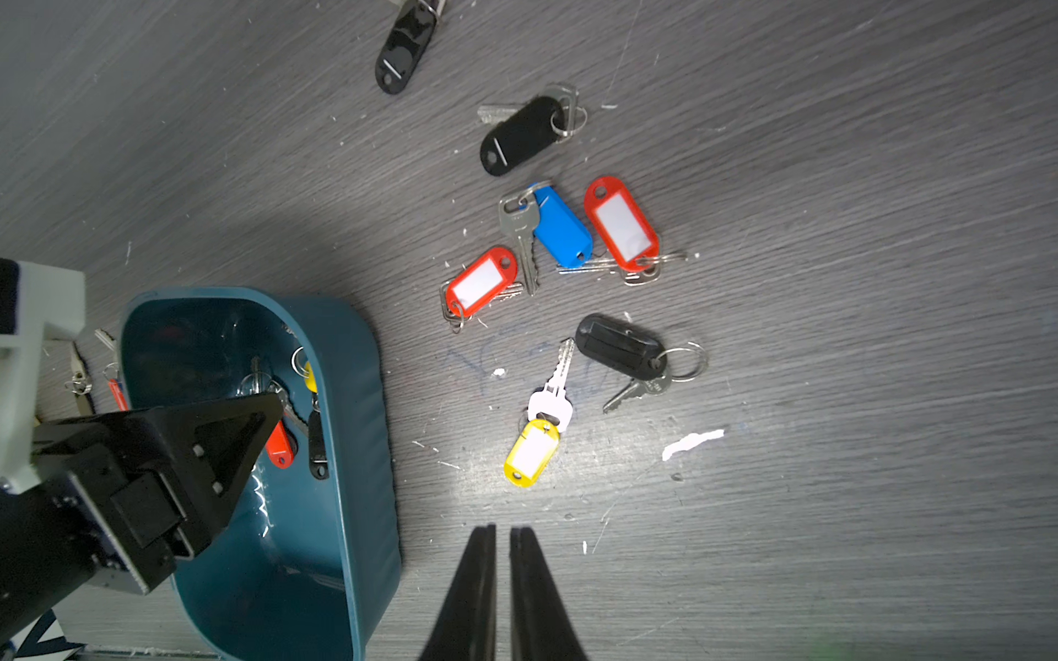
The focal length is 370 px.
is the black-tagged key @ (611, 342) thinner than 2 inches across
Yes

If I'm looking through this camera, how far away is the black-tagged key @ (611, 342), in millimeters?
Around 201 millimeters

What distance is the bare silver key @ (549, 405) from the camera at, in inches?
Around 8.8 inches

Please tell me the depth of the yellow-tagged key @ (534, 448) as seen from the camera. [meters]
Around 0.226 meters

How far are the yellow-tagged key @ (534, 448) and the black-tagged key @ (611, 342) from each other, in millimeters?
Around 77 millimeters

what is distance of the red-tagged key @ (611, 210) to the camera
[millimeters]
Around 189 millimeters

